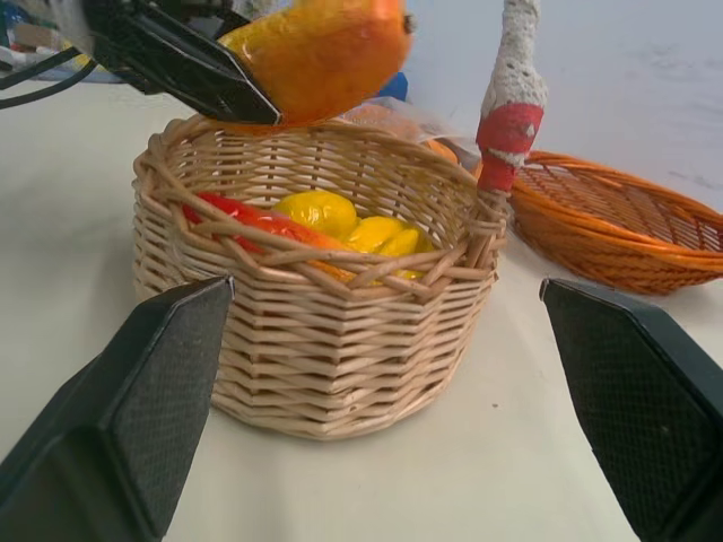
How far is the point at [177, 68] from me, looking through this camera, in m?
0.174

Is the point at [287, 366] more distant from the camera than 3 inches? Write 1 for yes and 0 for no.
1

